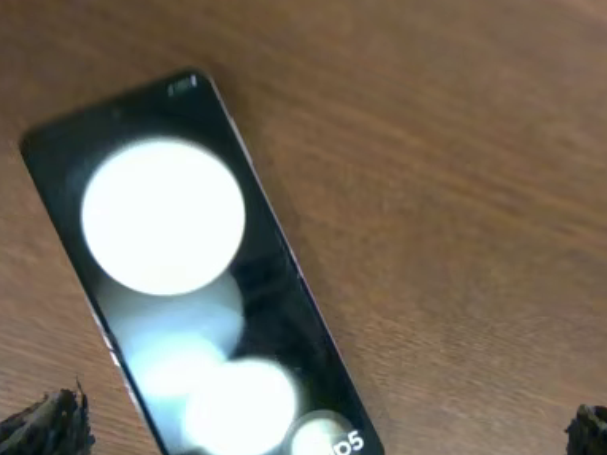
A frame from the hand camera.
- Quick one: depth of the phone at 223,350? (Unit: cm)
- 18.5 centimetres
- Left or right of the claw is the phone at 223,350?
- left
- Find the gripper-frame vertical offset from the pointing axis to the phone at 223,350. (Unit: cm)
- down by 4.3 centimetres
